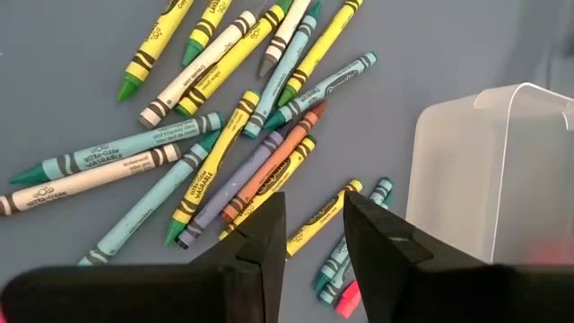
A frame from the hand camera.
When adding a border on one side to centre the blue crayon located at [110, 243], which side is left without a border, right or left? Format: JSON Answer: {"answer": "right"}
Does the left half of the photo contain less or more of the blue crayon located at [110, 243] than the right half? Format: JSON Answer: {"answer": "more"}
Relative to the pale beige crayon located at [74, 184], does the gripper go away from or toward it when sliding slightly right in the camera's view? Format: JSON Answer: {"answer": "away from"}
